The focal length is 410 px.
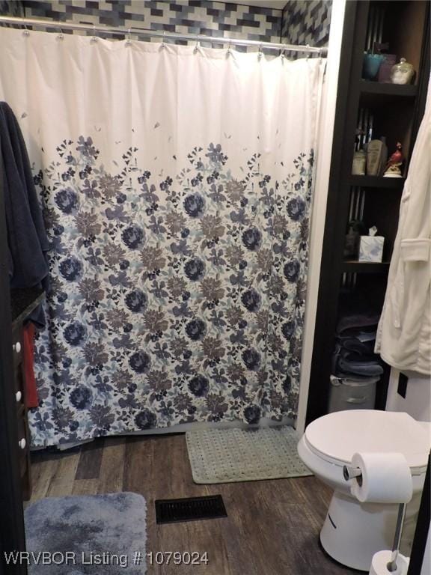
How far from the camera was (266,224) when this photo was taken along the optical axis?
2.10 metres

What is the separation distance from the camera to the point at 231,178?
2025 mm

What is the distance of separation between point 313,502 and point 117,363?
1.14 metres

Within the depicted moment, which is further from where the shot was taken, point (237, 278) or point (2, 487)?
point (237, 278)

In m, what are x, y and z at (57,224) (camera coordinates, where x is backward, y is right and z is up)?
(-1.87, -0.73, 0.29)

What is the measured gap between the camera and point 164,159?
1952mm

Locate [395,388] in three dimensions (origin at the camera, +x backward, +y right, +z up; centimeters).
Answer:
(-196, 87, -49)

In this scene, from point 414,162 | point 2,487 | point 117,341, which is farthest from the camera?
point 117,341

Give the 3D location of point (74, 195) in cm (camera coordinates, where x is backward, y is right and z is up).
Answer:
(-188, -65, 42)

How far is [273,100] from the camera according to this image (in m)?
2.00

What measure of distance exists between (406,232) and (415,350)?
19.4 inches

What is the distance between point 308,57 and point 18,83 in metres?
1.37

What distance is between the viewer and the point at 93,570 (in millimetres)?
1404

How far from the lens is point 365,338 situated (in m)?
2.05

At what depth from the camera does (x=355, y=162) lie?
1.97 m

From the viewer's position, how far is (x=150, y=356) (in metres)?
2.13

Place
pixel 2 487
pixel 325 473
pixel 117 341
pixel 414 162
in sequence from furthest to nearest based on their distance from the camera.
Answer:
pixel 117 341, pixel 414 162, pixel 325 473, pixel 2 487

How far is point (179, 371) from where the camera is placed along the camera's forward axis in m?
2.18

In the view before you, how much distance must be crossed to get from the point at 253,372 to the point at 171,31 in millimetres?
2021

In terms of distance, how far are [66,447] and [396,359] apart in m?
1.67

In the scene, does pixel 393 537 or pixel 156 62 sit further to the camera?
pixel 156 62

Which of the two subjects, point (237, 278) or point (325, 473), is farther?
point (237, 278)

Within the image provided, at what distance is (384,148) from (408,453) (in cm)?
137
